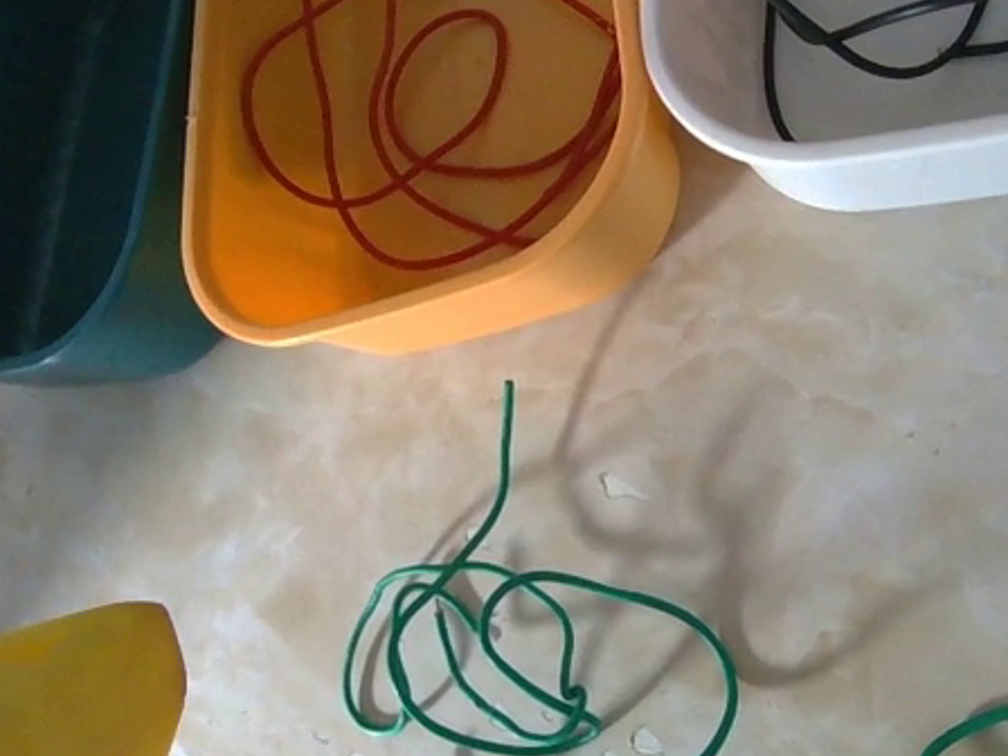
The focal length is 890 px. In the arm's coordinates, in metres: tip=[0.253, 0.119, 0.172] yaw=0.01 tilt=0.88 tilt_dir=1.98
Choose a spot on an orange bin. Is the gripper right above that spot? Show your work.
Orange bin: at (282, 275)
Going straight down, the gripper lands at: (872, 629)
Offset right in the image ~ -0.182 m
Offset up in the image ~ 0.118 m
Image right, in the arm's axes = (cos(yaw), sin(yaw)) = (cos(0.01), sin(0.01)) = (1.000, 0.010)
Image up, in the arm's axes = (-sin(yaw), cos(yaw)) = (-0.010, 1.000)
Move = offset right * image right + offset up * image up = -0.182 * (1.000, 0.010) + 0.118 * (-0.010, 1.000) = (-0.183, 0.116) m
Goal = tip + move = (0.253, 0.119) + (-0.183, 0.116) = (0.070, 0.235) m
Distance to move = sqrt((-0.183)**2 + 0.116**2) = 0.217 m
Lined up (within 0.02 m)? 0.217 >= 0.02, so no
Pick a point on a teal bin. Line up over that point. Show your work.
Teal bin: at (37, 271)
Going straight down, the gripper lands at: (872, 629)
Offset right in the image ~ -0.363 m
Offset up in the image ~ 0.161 m
Image right, in the arm's axes = (cos(yaw), sin(yaw)) = (cos(0.01), sin(0.01)) = (1.000, 0.010)
Image up, in the arm's axes = (-sin(yaw), cos(yaw)) = (-0.010, 1.000)
Move = offset right * image right + offset up * image up = -0.363 * (1.000, 0.010) + 0.161 * (-0.010, 1.000) = (-0.365, 0.157) m
Goal = tip + move = (0.253, 0.119) + (-0.365, 0.157) = (-0.112, 0.276) m
Distance to move = sqrt((-0.365)**2 + 0.157**2) = 0.397 m
Lined up before the move (within 0.02 m)? 0.397 >= 0.02, so no
